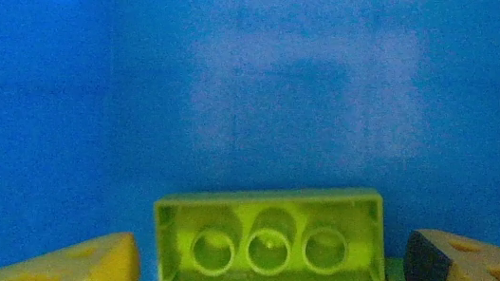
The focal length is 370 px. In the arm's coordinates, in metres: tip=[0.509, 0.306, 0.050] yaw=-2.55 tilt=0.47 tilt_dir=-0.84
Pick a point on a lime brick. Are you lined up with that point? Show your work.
Lime brick: at (268, 248)
Spot straight below the gripper: (275, 232)
Gap right in the image ≈ -0.002 m
Gap up in the image ≈ -0.007 m
Image right, in the arm's axes = (cos(yaw), sin(yaw)) = (cos(-2.55), sin(-2.55)) = (-0.830, -0.558)
Image up, in the arm's axes = (-sin(yaw), cos(yaw)) = (0.558, -0.830)
Move = gap right × image right + gap up × image up = -0.002 × (-0.830, -0.558) + (-0.007) × (0.558, -0.830) = (-0.002, 0.007) m
New position = tip + move = (0.509, 0.306) + (-0.002, 0.007) = (0.507, 0.313) m
Distance to move = √((-0.002)² + 0.007²) = 0.007 m
Lined up (within 0.02 m)? 0.007 < 0.02, so yes
